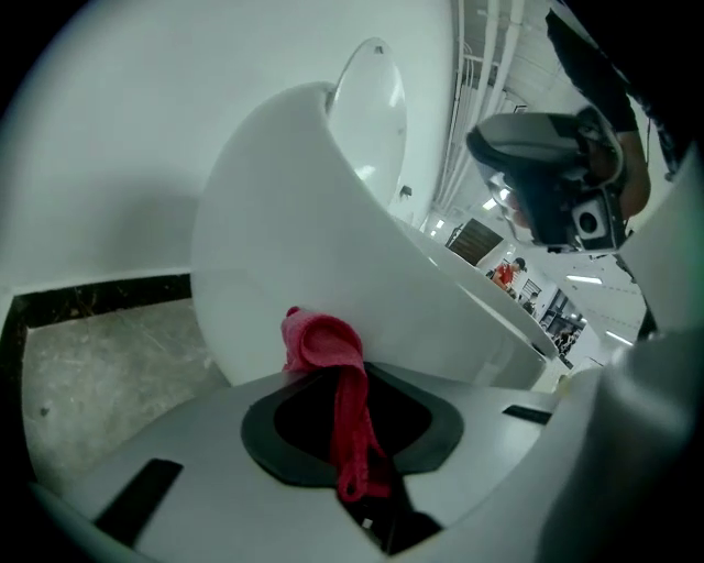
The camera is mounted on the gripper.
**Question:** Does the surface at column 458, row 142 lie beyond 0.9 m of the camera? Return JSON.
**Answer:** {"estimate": true}

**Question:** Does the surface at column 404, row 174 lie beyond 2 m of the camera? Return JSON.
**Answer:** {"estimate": false}

